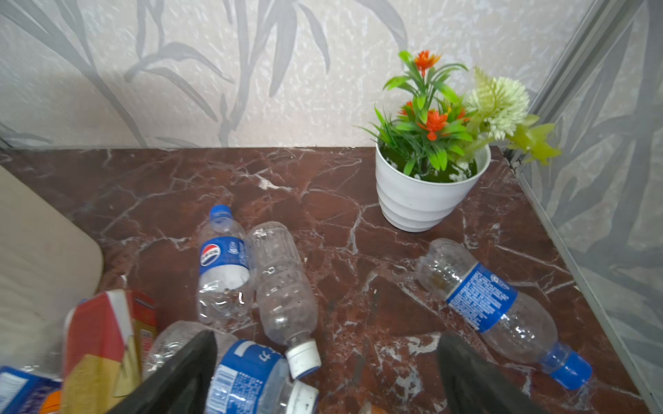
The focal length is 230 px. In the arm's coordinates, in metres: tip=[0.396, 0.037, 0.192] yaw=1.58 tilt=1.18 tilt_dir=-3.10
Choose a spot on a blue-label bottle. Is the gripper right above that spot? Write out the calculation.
Blue-label bottle: at (247, 376)
Where the gripper would land: (333, 391)
Offset right in the picture ≈ -0.072 m
Offset up in the picture ≈ 0.006 m
Picture right, in the arm's axes = (cos(yaw), sin(yaw)) = (cos(1.58), sin(1.58)) = (-0.009, 1.000)
Picture up, in the arm's axes = (-sin(yaw), cos(yaw)) = (-1.000, -0.009)
Move = offset right * picture right + offset up * picture up = -0.072 * (-0.009, 1.000) + 0.006 * (-1.000, -0.009) = (-0.005, -0.072) m
New position = tip + move = (0.396, 0.037) + (-0.005, -0.072) = (0.391, -0.035) m
Length of the move = sqrt((-0.005)^2 + (-0.072)^2) = 0.072 m
Lined up (within 0.02 m)? 0.072 >= 0.02, so no
